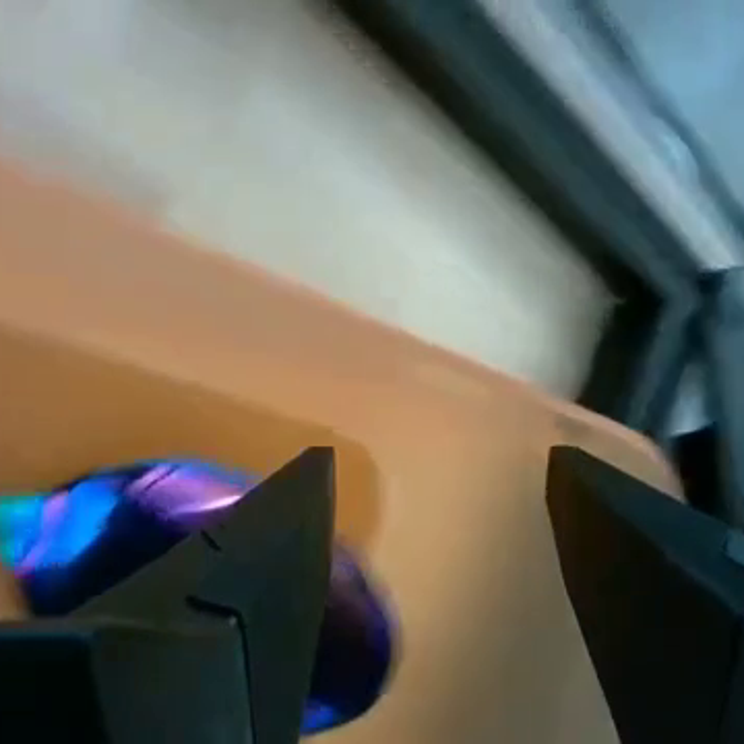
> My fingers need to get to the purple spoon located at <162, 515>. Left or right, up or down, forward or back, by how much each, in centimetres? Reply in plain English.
To get to the purple spoon located at <162, 515>: 5.4 cm to the left, 1.3 cm down and 1.1 cm forward.
